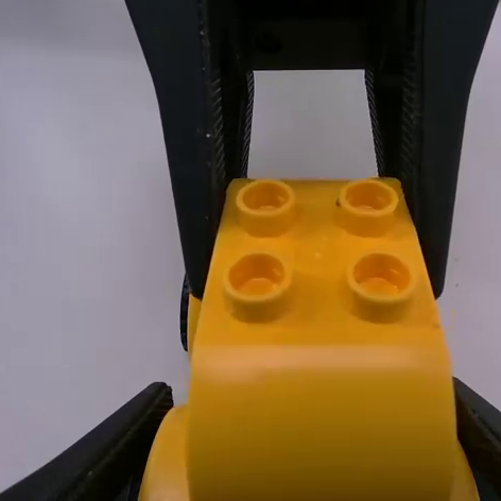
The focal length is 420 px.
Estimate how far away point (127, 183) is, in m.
0.168
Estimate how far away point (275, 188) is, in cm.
7.6
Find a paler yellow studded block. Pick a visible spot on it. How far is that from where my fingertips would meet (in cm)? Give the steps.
Where the fingertips would meet: at (303, 403), depth ~ 9.5 cm
Paler yellow studded block: at (322, 394), depth ~ 5.4 cm
Forward = object depth - fingertip depth = 5.4 - 9.5 = -4.1 cm
Right of the fingertips ~ 0.2 cm
Down from the fingertips ~ -1.6 cm
Distance = sqrt(forward**2 + right**2 + down**2) = sqrt((-4.1)**2 + 0.2**2 + (-1.6)**2) = 4.4 cm
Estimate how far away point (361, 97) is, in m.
0.234
